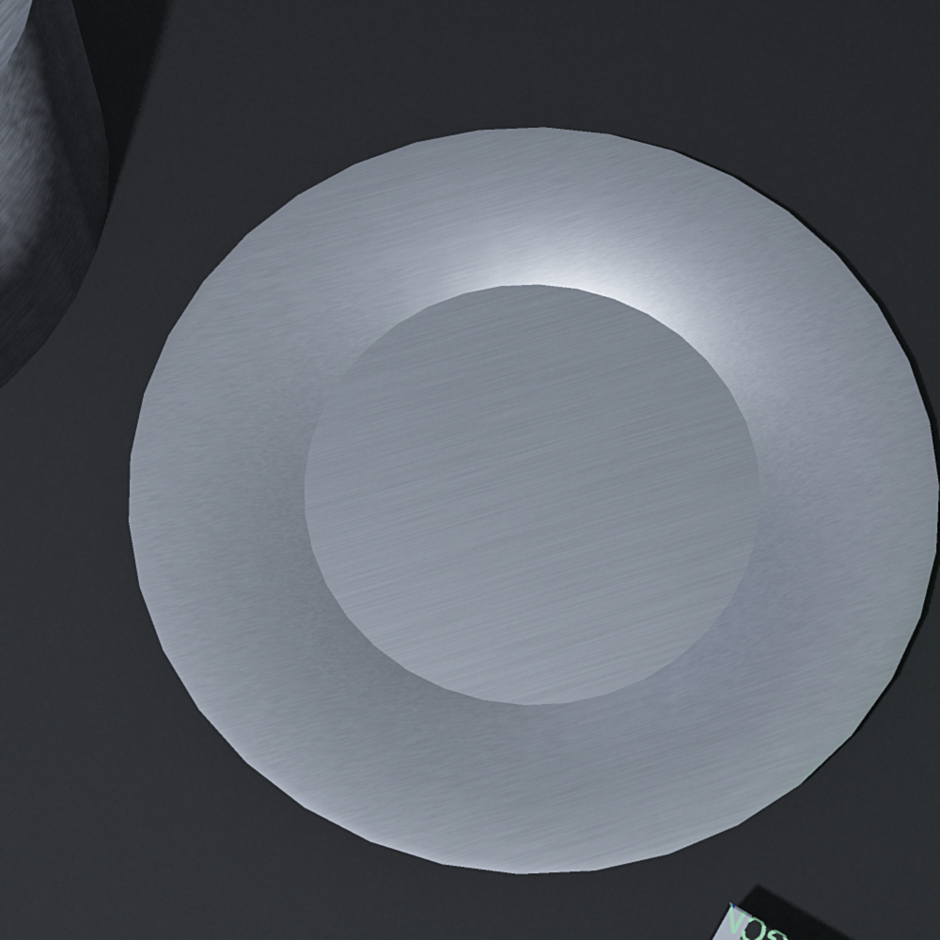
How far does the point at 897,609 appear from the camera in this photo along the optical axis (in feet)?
1.814

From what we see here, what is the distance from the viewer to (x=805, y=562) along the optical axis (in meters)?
0.563

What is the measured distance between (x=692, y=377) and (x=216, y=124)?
17.0cm

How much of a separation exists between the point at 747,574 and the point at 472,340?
10.7 cm

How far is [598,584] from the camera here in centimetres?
56.7

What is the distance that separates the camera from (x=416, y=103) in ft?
2.084

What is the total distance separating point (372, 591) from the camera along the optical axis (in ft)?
1.860

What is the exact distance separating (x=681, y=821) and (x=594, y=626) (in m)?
0.061

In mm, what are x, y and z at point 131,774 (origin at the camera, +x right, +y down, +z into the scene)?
(-92, 82, 551)

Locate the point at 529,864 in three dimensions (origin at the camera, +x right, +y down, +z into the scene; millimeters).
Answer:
(15, 102, 526)

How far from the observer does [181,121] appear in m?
0.634

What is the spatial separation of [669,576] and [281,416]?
120 mm

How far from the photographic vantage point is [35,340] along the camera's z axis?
0.597 metres

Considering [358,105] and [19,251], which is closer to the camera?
[19,251]

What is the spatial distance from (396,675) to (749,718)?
9.6 cm

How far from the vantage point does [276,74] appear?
0.640m

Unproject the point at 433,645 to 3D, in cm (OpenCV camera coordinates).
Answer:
(-1.0, 4.8, 56.0)

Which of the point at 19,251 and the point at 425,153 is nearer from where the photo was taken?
the point at 19,251

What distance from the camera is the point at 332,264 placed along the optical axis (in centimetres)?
60.0

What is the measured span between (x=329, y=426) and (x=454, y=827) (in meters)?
0.125

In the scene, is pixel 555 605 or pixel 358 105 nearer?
pixel 555 605
